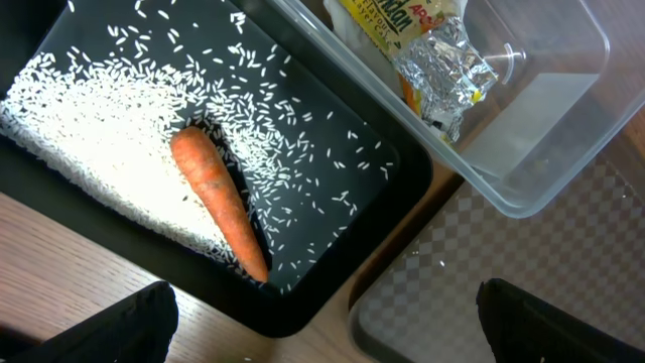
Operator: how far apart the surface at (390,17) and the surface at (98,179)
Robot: From the surface at (390,17) to the surface at (98,179) it is 237 mm.
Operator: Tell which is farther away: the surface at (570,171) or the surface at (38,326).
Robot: Of the surface at (570,171) and the surface at (38,326), the one with the larger depth is the surface at (38,326).
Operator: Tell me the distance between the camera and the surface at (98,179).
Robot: From where the picture was taken, the surface at (98,179) is about 238 mm away.
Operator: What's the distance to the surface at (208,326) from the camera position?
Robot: The depth of the surface at (208,326) is 293 mm.
